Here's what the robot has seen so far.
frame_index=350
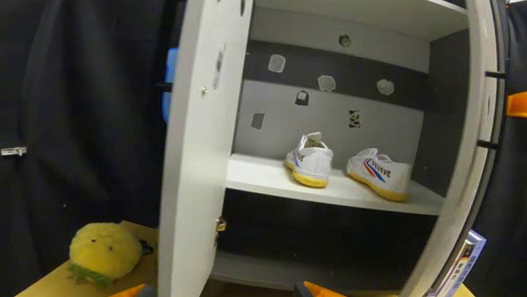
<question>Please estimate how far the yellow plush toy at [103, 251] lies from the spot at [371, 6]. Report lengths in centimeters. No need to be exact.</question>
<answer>87 cm</answer>
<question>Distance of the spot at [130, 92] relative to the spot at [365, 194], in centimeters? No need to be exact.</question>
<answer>73 cm</answer>
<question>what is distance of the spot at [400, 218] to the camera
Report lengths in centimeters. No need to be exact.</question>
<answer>70 cm</answer>
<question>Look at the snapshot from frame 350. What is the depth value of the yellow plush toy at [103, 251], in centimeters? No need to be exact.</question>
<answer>51 cm</answer>
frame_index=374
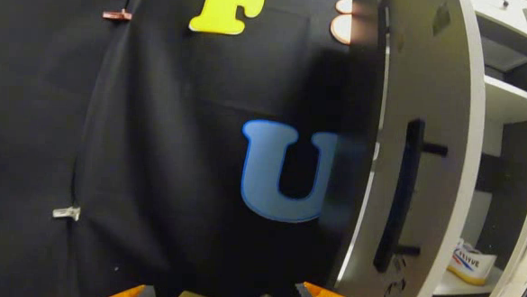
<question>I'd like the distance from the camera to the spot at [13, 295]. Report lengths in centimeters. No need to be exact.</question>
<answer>43 cm</answer>
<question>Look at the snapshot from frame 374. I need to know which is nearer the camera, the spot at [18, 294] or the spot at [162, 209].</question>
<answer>The spot at [18, 294]</answer>
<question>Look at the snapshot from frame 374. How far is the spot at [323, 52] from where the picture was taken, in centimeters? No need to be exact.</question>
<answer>83 cm</answer>
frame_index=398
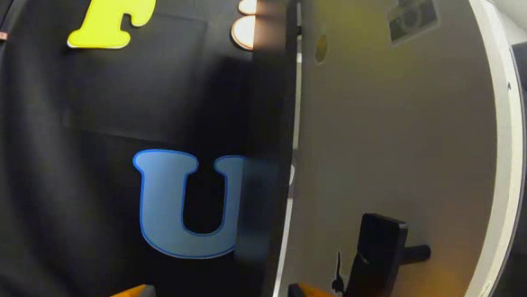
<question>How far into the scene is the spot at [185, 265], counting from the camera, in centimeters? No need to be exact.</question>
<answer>65 cm</answer>
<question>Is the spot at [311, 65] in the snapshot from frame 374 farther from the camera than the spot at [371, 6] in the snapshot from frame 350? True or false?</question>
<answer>True</answer>
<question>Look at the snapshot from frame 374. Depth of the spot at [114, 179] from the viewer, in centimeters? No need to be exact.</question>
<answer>79 cm</answer>
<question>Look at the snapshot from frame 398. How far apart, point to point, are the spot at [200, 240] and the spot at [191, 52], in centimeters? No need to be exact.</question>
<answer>55 cm</answer>
